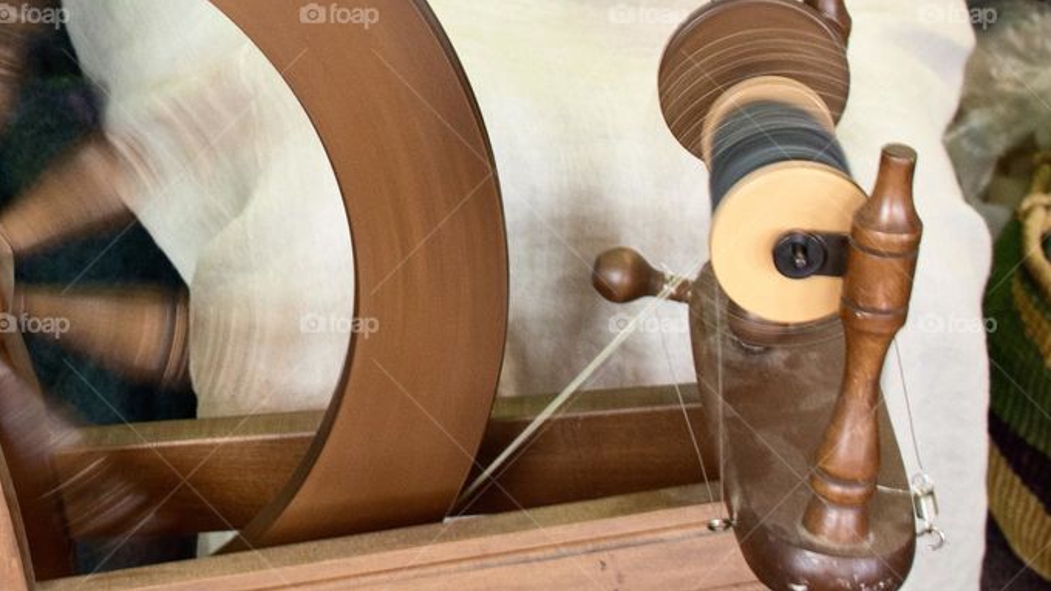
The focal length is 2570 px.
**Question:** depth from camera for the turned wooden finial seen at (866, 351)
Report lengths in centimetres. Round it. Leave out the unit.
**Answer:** 108

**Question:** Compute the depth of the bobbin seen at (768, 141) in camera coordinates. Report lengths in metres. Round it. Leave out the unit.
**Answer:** 1.09

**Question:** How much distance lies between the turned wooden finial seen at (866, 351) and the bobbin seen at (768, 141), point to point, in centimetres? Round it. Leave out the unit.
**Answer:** 10

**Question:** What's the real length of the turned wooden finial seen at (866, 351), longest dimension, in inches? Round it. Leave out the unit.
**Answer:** 7

